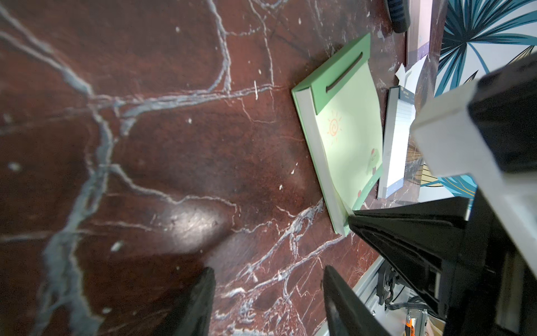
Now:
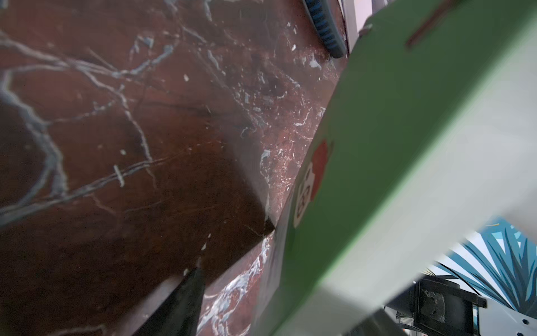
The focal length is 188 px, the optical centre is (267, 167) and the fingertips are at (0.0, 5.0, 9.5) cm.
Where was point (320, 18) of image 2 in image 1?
out of view
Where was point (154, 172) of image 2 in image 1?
[273, 95]
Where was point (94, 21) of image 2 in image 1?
out of view
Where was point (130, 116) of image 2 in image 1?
[266, 43]
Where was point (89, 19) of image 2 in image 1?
out of view
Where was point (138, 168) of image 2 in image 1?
[266, 88]
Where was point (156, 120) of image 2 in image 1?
[279, 52]
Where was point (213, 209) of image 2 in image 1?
[301, 142]
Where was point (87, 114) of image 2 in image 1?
[246, 34]
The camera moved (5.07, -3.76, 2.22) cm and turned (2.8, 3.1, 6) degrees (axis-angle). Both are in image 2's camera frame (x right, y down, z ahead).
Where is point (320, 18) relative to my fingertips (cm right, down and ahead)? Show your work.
In image 1: out of view, so can't triangulate
Depth by eye: about 19.0 cm
Right of the camera: about 5.4 cm
Down from the camera: about -14.1 cm
Offset = (right, down, depth) - fingertips = (5.4, -14.1, 19.0) - (0.0, 5.0, 9.5) = (5.4, -19.1, 9.5) cm
Would the fingertips close on that exact spot? no
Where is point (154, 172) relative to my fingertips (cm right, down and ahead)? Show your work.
In image 1: (273, 95)
Lens distortion: small
Corrected for the turn = (273, 95) rotated by (-2.8, -3.1, -6) degrees = (256, 106)
Parallax in x = 256 - 154 = 102 px
Pixels from centre = 256 - 267 = -11 px
Depth = (focal length * move right - pixels from centre * move ahead) / parallax = (188 * 5.07 - (-11) * 2.22) / 102 = (953.16 - (-24.42)) / 102 = 977.58 / 102 = 9.6 cm
Right of the camera = (x - centre x) * depth / focal length = (154 - 267) * 9.6 / 188 = -5.8 cm
Down from the camera = (y - centre y) * depth / focal length = (172 - 167) * 9.6 / 188 = 0.3 cm
Offset = (right, down, depth) - fingertips = (-5.8, 0.3, 9.6) - (0.0, 5.0, 9.5) = (-5.8, -4.7, 0.1) cm
Would the fingertips close on that exact spot? no
